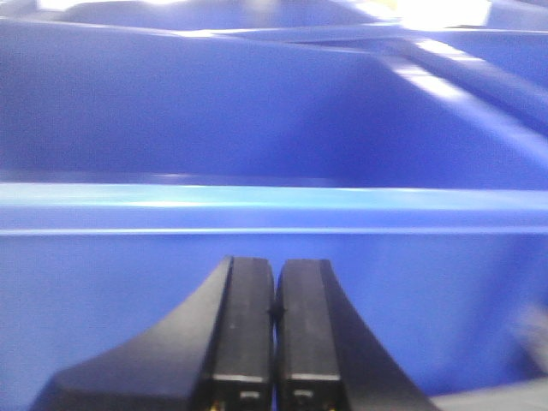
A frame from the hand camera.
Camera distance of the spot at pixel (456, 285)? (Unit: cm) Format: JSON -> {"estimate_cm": 24.6}
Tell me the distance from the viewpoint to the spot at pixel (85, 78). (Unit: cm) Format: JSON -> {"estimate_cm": 44.1}
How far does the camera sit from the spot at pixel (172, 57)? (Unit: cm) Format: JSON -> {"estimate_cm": 45.3}
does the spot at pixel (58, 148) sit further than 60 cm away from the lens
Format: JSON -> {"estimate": false}
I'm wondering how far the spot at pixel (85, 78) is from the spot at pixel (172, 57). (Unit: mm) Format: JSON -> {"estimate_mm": 92}
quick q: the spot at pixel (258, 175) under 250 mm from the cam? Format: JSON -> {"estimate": false}
